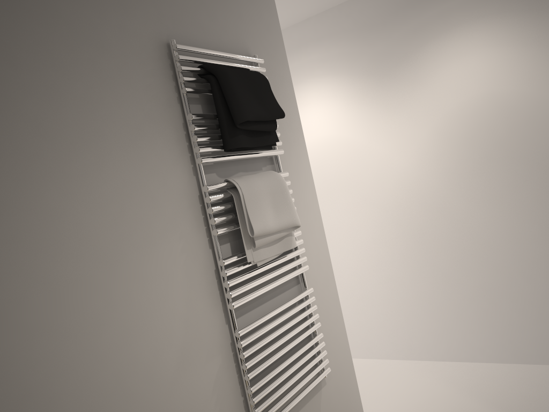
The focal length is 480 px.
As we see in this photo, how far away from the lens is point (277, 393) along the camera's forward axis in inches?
62.0

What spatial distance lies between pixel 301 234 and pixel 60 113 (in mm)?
1003

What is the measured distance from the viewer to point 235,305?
4.85 feet

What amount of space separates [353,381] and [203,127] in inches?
51.4

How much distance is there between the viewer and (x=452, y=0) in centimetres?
289

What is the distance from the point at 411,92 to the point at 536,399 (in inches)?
74.9

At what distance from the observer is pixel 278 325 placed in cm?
171

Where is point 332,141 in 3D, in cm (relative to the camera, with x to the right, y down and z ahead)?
(42, -35, 346)

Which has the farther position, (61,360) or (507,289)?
(507,289)

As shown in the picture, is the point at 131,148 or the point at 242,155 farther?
the point at 242,155

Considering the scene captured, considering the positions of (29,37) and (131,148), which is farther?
(131,148)

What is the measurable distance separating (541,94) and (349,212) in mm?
1421

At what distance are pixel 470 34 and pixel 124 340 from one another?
8.63ft

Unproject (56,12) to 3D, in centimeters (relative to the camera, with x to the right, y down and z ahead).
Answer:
(-55, -45, 120)

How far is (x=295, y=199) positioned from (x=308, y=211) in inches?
4.1

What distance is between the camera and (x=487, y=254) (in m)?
2.96

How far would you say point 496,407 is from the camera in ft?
8.26

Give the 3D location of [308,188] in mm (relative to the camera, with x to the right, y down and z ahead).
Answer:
(144, -8, 2042)

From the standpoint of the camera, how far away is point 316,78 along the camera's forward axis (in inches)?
136

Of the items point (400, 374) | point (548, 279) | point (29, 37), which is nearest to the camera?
point (29, 37)

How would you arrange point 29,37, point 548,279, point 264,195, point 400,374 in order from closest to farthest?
1. point 29,37
2. point 264,195
3. point 548,279
4. point 400,374

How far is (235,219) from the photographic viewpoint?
1.56m

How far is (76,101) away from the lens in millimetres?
1198
